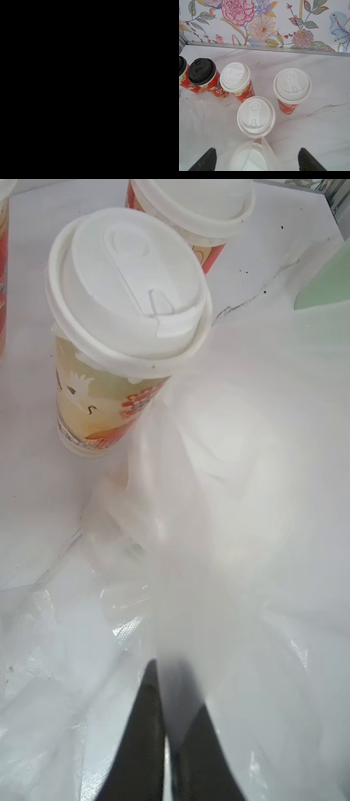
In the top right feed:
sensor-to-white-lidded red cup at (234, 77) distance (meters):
0.289
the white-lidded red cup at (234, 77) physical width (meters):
0.084
